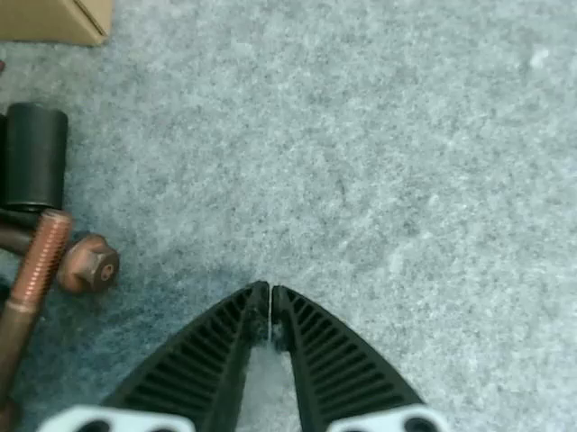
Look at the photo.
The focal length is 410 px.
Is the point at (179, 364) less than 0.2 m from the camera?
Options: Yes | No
Yes
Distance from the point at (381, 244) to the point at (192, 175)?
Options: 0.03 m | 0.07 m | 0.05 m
0.07 m
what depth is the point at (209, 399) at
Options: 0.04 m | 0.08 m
0.08 m
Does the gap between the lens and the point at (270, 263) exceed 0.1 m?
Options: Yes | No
Yes
